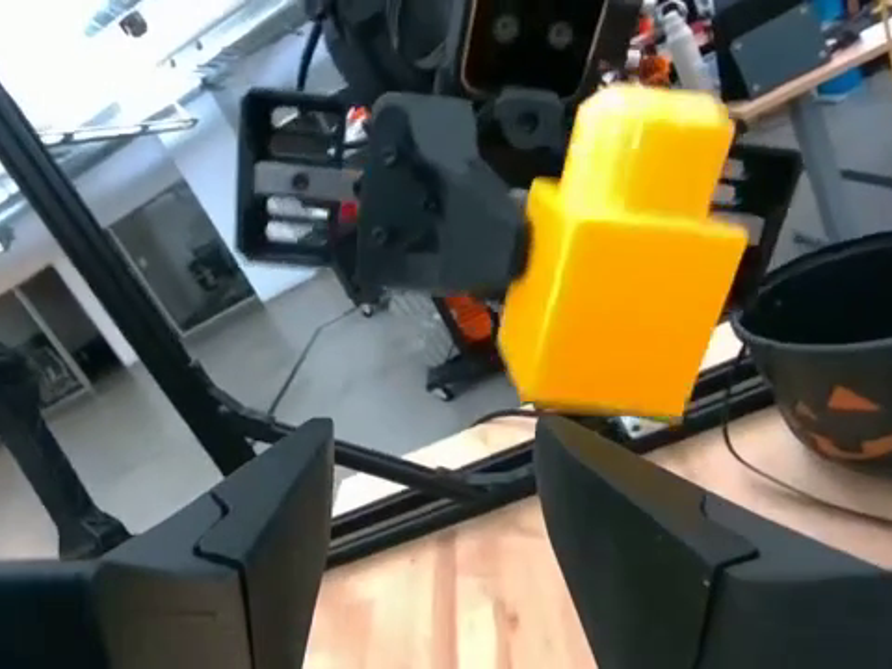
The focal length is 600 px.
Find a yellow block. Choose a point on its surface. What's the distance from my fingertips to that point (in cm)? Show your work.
Where the fingertips would meet: at (432, 441), depth: about 10.9 cm
Yellow block: at (614, 307), depth: about 10.8 cm
Ahead = object depth - fingertip depth = 10.8 - 10.9 = -0.1 cm
Right of the fingertips: about 3.3 cm
Down from the fingertips: about -2.4 cm
Straight-line distance = sqrt(ahead^2 + right^2 + down^2) = sqrt((-0.1)^2 + 3.3^2 + (-2.4)^2) = 4.1 cm
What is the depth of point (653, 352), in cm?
11.0
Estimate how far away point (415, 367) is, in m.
3.347
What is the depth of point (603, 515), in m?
0.079
